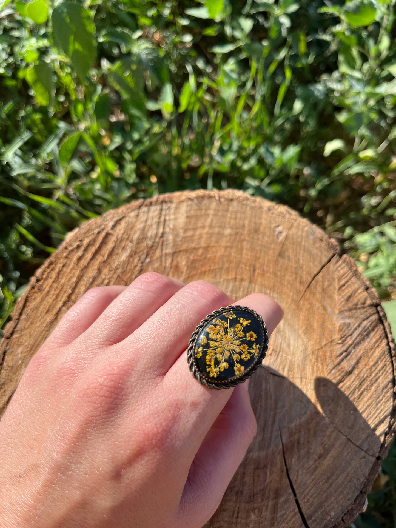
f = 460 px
Is the resin ring at pixel 227,347 nearer to the point the photo was taken from than the point at 271,260?
yes
Is the point at 83,53 nearer to the point the photo was taken from than the point at 134,399?
no
How far away does the point at 335,395 sit from the point where this was shot? I need it in inches.
7.2 in
Distance, the resin ring at pixel 227,347 to the point at 134,399? I need it in inches.
1.3 in
